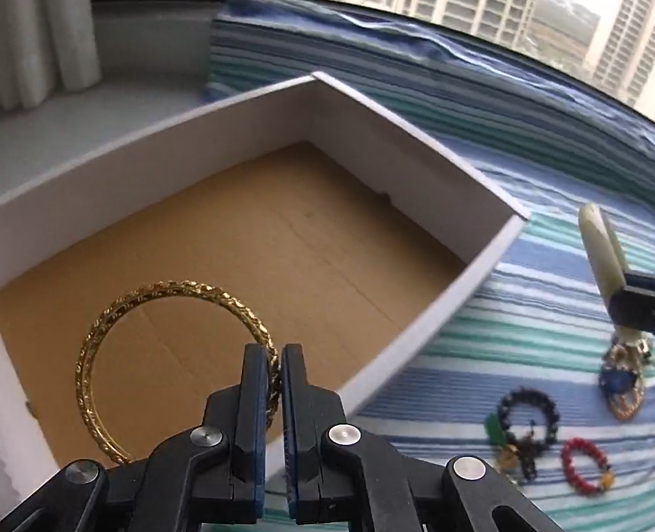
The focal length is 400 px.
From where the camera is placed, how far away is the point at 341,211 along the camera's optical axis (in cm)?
45.1

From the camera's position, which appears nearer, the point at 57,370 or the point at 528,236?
the point at 57,370

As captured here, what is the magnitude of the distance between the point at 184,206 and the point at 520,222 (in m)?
0.345

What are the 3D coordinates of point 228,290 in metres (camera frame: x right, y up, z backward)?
(-0.090, -0.022, -0.361)

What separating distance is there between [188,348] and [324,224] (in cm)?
19.7

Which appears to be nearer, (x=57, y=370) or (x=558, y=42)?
(x=57, y=370)

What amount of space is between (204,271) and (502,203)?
0.967 feet

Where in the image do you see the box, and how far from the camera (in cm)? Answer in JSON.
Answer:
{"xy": [402, 148], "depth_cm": 42.1}

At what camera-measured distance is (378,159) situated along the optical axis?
0.453 m

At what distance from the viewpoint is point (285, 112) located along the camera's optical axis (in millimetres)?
459

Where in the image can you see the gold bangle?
(167, 344)

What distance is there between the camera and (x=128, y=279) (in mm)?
344

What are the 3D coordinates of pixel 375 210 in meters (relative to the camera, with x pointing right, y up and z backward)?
(0.056, 0.064, -0.463)

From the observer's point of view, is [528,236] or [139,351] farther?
[528,236]

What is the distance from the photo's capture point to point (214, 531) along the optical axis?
235 mm

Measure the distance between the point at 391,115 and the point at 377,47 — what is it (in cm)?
19.7

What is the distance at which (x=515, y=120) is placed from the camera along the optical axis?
23.25 inches

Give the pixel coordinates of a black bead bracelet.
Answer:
(526, 407)

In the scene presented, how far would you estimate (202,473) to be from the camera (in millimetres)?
72

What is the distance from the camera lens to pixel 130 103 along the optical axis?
53.5 centimetres

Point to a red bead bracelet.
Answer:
(587, 468)
